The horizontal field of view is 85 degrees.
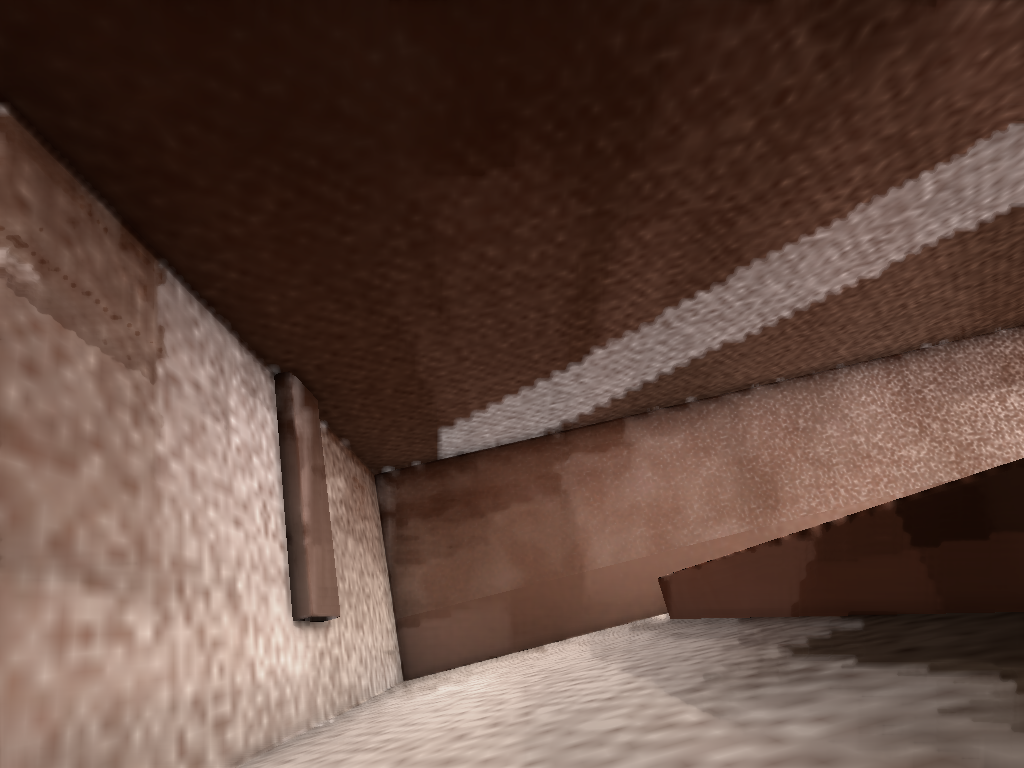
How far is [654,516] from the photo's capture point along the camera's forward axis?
1.796ft

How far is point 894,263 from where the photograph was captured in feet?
1.308

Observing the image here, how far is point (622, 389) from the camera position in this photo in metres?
0.507

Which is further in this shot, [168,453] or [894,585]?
[168,453]

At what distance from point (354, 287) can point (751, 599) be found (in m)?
0.243

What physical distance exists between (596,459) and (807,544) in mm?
365

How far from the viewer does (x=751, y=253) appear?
339 mm

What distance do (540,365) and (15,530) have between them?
1.047 feet

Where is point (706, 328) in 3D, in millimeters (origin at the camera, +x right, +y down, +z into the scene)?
(147, -42, 426)

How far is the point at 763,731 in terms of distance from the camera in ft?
0.281

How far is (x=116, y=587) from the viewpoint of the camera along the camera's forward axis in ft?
0.535

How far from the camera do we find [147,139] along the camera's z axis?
181 mm

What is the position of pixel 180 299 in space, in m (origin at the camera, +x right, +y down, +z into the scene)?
(-0.142, -0.036, 0.241)

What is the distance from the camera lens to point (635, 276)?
33.2cm

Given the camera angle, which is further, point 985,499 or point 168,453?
point 168,453

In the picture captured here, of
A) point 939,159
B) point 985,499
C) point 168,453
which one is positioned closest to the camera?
point 985,499

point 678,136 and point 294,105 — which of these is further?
point 678,136

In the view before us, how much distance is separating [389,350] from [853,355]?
48.5 centimetres

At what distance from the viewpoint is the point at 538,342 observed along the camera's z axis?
15.01 inches

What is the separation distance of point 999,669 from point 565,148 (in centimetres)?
20.4

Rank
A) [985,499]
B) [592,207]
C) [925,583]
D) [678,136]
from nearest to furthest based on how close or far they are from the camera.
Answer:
[985,499] → [925,583] → [678,136] → [592,207]

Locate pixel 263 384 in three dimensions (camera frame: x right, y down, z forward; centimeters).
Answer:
(-14.0, 0.0, 31.6)

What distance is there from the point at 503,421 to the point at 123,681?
14.61 inches
